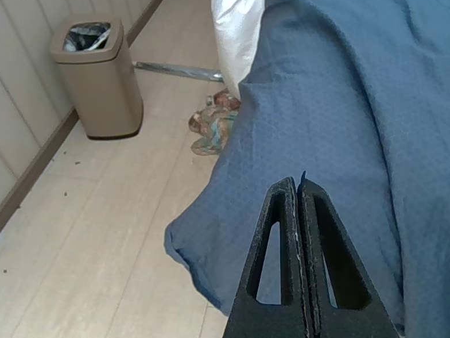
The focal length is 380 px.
### How wide is the bin seen at column 97, row 70, so I know how far to open the claw?
A) 105.7 centimeters
B) 60.6 centimeters
C) 34.8 centimeters
D) 19.9 centimeters
D)

